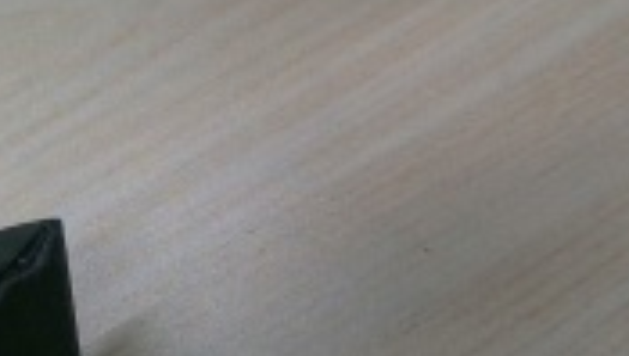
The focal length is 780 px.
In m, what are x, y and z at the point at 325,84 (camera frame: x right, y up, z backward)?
(0.002, 0.015, -0.125)

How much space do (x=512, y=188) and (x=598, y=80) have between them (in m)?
0.025

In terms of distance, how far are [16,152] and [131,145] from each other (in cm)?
1.8

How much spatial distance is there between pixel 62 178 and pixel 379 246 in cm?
4.9

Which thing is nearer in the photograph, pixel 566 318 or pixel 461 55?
pixel 566 318

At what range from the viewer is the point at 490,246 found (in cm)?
11.0

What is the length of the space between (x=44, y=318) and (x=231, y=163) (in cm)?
4.3

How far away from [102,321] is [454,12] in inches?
2.92

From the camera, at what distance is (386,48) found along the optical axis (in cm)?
12.8

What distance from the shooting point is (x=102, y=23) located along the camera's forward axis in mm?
134

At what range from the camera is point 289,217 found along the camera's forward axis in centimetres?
11.4

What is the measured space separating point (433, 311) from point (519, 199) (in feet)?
0.071

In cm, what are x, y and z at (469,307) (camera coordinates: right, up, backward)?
(2.1, -1.8, -10.6)

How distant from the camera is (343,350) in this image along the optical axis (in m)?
0.104

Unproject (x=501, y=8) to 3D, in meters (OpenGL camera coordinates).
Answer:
(0.031, 0.028, -0.130)

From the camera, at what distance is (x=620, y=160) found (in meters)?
0.115

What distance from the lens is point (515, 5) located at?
0.130 metres

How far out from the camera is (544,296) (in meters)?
0.106

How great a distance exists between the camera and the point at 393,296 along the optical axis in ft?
0.352
